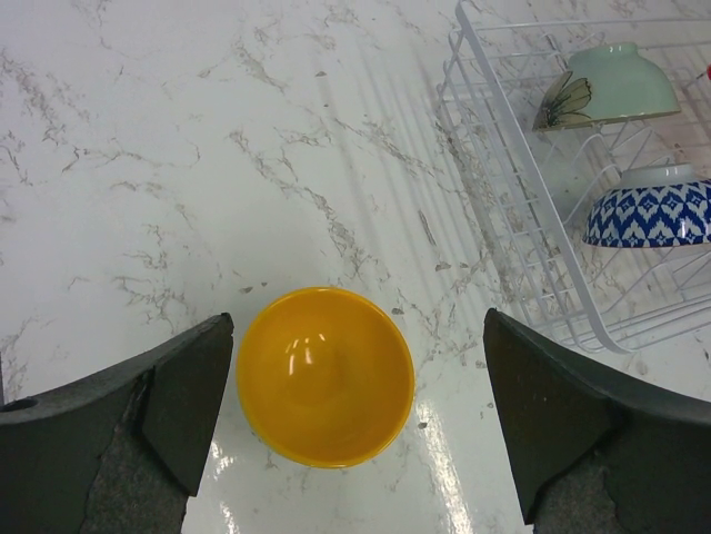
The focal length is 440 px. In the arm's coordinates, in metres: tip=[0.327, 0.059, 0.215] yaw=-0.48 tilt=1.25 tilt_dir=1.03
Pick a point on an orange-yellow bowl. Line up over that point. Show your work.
Orange-yellow bowl: at (327, 375)
Where the gripper would land: (317, 379)
Offset right in the picture ≈ 0.008 m
Offset up in the picture ≈ 0.003 m
Picture right, in the arm's axes = (cos(yaw), sin(yaw)) = (cos(-0.48), sin(-0.48)) = (0.887, -0.462)
Picture up, in the arm's axes = (-sin(yaw), cos(yaw)) = (0.462, 0.887)
Move = offset right × picture right + offset up × picture up = 0.008 × (0.887, -0.462) + 0.003 × (0.462, 0.887) = (0.008, -0.001) m
Goal = tip + move = (0.327, 0.059) + (0.008, -0.001) = (0.335, 0.058) m
Length of the move = √(0.008² + (-0.001)²) = 0.008 m
Already lined up (within 0.02 m)? 0.008 < 0.02, so yes
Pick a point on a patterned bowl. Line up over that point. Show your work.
Patterned bowl: at (658, 206)
Where the gripper would land: (317, 379)
Offset right in the picture ≈ 0.244 m
Offset up in the picture ≈ 0.123 m
Picture right, in the arm's axes = (cos(yaw), sin(yaw)) = (cos(-0.48), sin(-0.48)) = (0.887, -0.462)
Picture up, in the arm's axes = (-sin(yaw), cos(yaw)) = (0.462, 0.887)
Move = offset right × picture right + offset up × picture up = 0.244 × (0.887, -0.462) + 0.123 × (0.462, 0.887) = (0.273, -0.004) m
Goal = tip + move = (0.327, 0.059) + (0.273, -0.004) = (0.600, 0.055) m
Length of the move = √(0.273² + (-0.004)²) = 0.273 m
Already lined up (within 0.02 m)? 0.273 ≥ 0.02, so no
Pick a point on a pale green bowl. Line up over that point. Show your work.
Pale green bowl: at (608, 83)
Where the gripper would land: (317, 379)
Offset right in the picture ≈ 0.223 m
Offset up in the picture ≈ 0.231 m
Picture right, in the arm's axes = (cos(yaw), sin(yaw)) = (cos(-0.48), sin(-0.48)) = (0.887, -0.462)
Picture up, in the arm's axes = (-sin(yaw), cos(yaw)) = (0.462, 0.887)
Move = offset right × picture right + offset up × picture up = 0.223 × (0.887, -0.462) + 0.231 × (0.462, 0.887) = (0.305, 0.102) m
Goal = tip + move = (0.327, 0.059) + (0.305, 0.102) = (0.632, 0.161) m
Length of the move = √(0.305² + 0.102²) = 0.322 m
Already lined up (within 0.02 m)? 0.322 ≥ 0.02, so no
